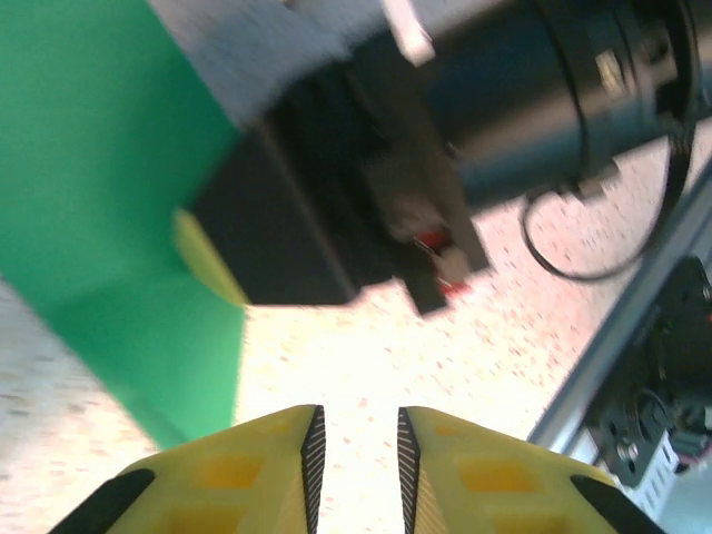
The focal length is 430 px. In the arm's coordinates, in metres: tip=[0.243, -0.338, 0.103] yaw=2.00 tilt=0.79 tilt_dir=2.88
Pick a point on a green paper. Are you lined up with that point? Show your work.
Green paper: pixel (115, 132)
Going straight down, the gripper lands at: (236, 373)
Error right in the image ≈ -0.048 m
Error up in the image ≈ 0.088 m
Image right, in the arm's axes = (cos(yaw), sin(yaw)) = (cos(2.00), sin(2.00)) = (-0.416, 0.909)
Image up, in the arm's axes = (-sin(yaw), cos(yaw)) = (-0.909, -0.416)
Move = error right × image right + error up × image up = -0.048 × (-0.416, 0.909) + 0.088 × (-0.909, -0.416) = (-0.060, -0.080) m
New position = tip + move = (0.243, -0.338) + (-0.060, -0.080) = (0.183, -0.418) m
Distance to move = √((-0.060)² + (-0.080)²) = 0.100 m
Lined up (within 0.02 m)? 0.100 ≥ 0.02, so no
